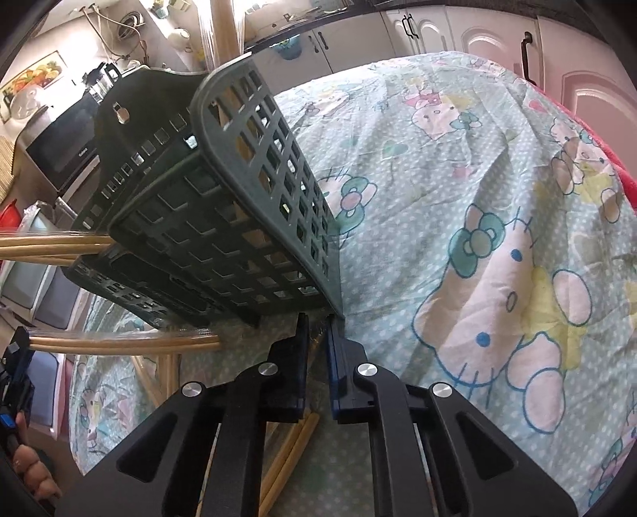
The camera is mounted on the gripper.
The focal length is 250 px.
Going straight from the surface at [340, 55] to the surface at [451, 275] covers 59.7 inches.
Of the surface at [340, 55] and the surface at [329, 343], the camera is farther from the surface at [340, 55].
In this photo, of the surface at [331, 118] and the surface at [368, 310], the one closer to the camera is the surface at [368, 310].
